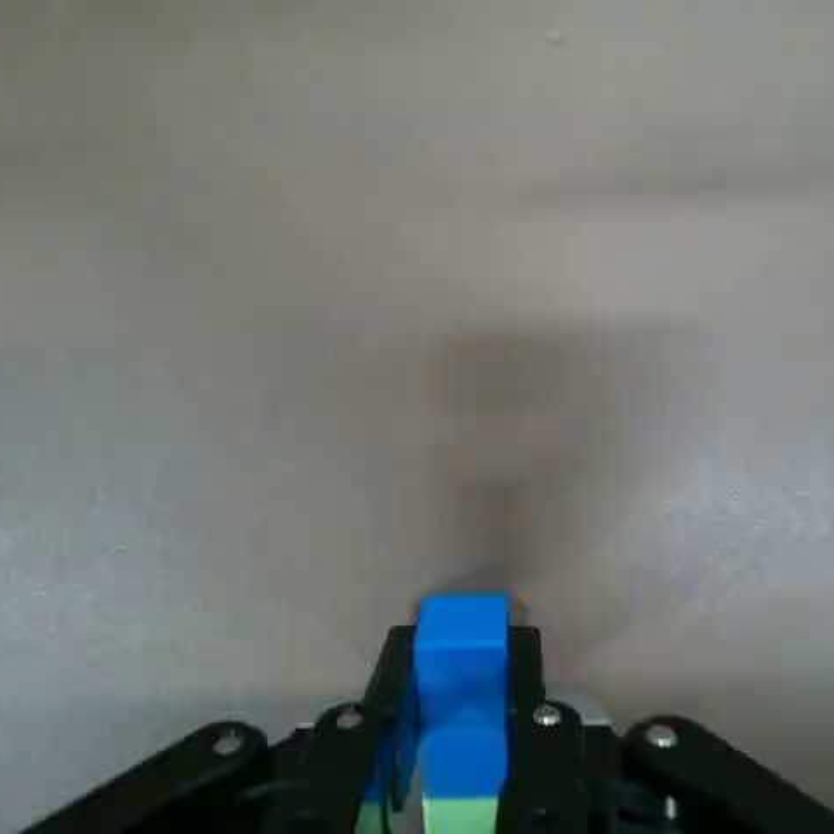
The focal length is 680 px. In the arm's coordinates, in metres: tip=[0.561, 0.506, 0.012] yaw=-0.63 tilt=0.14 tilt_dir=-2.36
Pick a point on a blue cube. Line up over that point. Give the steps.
Blue cube: at (463, 631)
Spot straight below the gripper: (469, 655)
Error right in the image ≈ 0.000 m
Error up in the image ≈ 0.015 m
Image right, in the arm's axes = (cos(yaw), sin(yaw)) = (cos(-0.63), sin(-0.63)) = (0.808, -0.589)
Image up, in the arm's axes = (-sin(yaw), cos(yaw)) = (0.589, 0.808)
Move = error right × image right + error up × image up = 0.000 × (0.808, -0.589) + 0.015 × (0.589, 0.808) = (0.009, 0.012) m
Goal = tip + move = (0.561, 0.506) + (0.009, 0.012) = (0.570, 0.518) m
Length of the move = √(0.009² + 0.012²) = 0.015 m
Lined up to begin with (within 0.02 m)? 0.015 < 0.02, so yes
